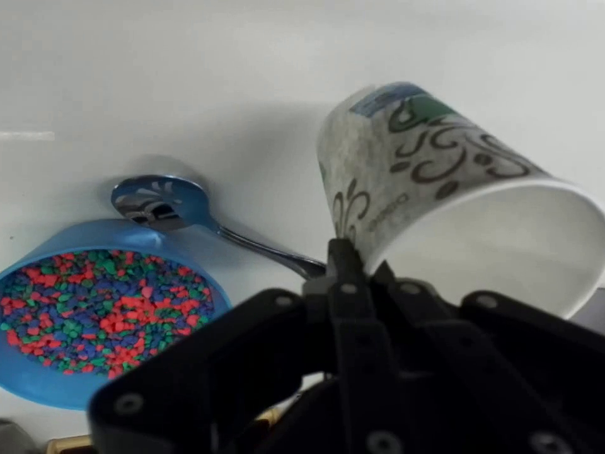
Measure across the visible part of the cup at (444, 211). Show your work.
Real size: about 12.4 cm
Endpoints: (320, 133), (585, 300)
Apparent size = sqrt((585 - 320)^2 + (300 - 133)^2) = 313 px
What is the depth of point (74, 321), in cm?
33.2
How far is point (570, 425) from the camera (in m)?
0.074
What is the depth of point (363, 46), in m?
0.294
